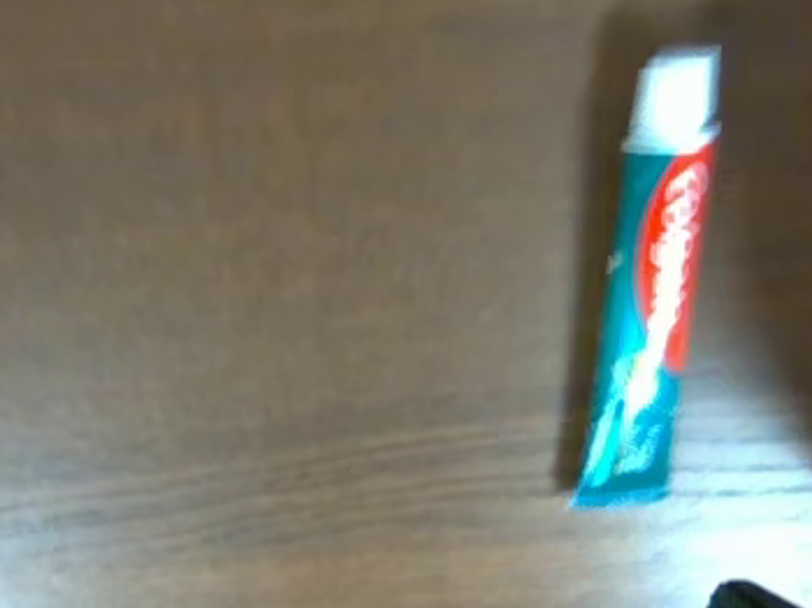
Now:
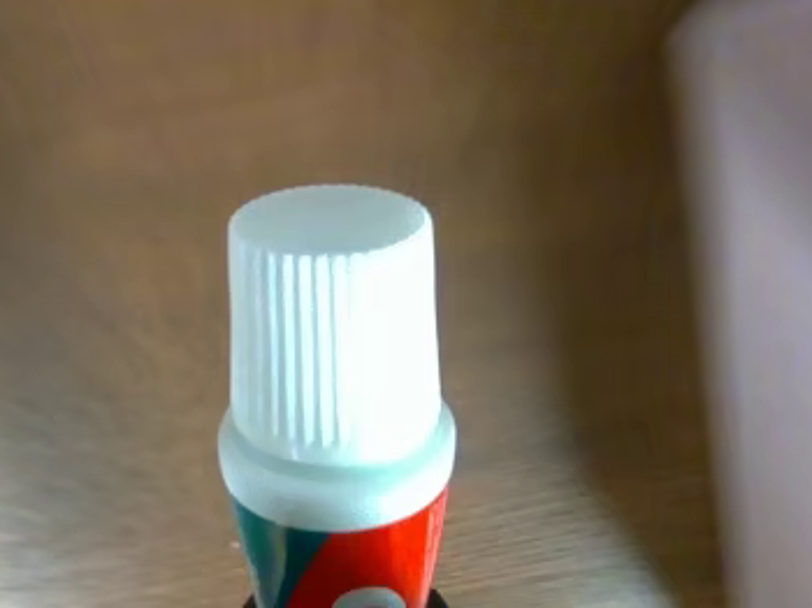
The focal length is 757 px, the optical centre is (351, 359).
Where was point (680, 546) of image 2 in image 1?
out of view
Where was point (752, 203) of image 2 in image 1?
out of view
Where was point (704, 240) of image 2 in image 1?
out of view
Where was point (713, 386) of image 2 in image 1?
out of view
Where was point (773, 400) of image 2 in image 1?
out of view
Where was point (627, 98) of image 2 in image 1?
out of view
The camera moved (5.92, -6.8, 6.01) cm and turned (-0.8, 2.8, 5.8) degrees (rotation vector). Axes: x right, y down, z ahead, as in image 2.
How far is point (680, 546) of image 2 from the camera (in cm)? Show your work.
In image 1: out of view, so can't triangulate
Estimated depth: about 19.4 cm
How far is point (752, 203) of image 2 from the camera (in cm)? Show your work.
In image 1: out of view, so can't triangulate
Estimated depth: about 16.2 cm
